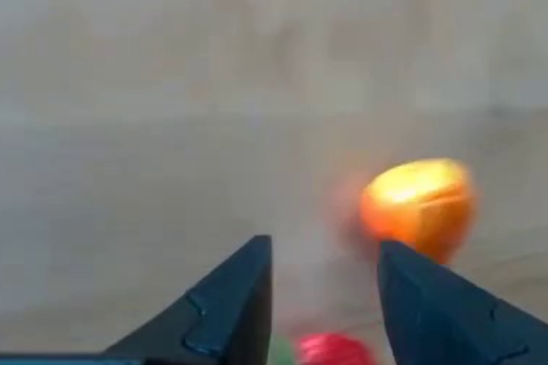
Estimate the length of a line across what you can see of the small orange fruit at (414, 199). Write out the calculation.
Real span ≈ 3.0 cm
Edges: (371, 182), (470, 221)
Span in the image = √((470 − 371)² + (221 − 182)²) = 106 px
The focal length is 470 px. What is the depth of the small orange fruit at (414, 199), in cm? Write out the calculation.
Distance = focal length × real span / span in the image = 470 × 3.0 / 106 = 13.3 cm
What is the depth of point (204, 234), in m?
0.133
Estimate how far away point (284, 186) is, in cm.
14.2
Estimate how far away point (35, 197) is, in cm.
11.7
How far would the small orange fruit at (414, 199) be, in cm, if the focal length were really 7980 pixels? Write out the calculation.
Distance = focal length × real span / span in the image = 7980 × 3.0 / 106 = 225.8 cm
